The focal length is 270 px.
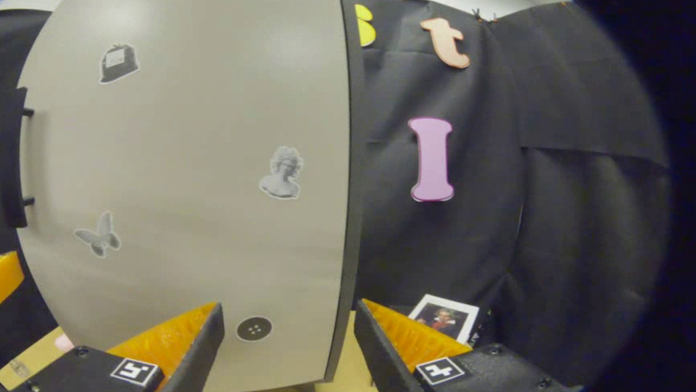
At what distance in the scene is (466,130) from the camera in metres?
0.939

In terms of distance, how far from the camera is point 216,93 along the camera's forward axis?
0.178 m

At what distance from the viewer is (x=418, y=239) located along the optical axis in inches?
33.27

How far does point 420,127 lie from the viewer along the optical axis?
2.943 feet

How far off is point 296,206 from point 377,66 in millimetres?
900

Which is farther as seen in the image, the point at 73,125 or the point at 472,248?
the point at 472,248

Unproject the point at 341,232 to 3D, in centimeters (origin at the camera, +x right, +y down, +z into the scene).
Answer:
(-0.5, 4.1, 25.5)

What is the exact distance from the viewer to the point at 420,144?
0.888 meters

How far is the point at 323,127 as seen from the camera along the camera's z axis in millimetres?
230

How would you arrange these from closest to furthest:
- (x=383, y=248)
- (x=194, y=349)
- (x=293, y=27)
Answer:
(x=194, y=349) < (x=293, y=27) < (x=383, y=248)

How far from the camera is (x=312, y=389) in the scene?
32.8cm

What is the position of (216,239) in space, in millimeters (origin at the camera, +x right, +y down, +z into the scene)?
(-110, 42, 196)

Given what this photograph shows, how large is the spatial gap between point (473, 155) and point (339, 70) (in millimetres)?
865

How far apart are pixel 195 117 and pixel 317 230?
0.521 ft

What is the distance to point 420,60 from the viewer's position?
36.81 inches

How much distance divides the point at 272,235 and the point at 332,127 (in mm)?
125

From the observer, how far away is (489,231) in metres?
0.916

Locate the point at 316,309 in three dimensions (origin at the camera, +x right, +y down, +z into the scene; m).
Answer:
(-0.029, 0.140, 0.259)

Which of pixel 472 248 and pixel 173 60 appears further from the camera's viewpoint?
pixel 472 248

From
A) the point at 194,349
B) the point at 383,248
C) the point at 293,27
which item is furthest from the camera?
the point at 383,248

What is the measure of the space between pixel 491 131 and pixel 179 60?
1.121m

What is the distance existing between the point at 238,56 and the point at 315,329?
330mm

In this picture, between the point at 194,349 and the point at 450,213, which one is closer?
the point at 194,349
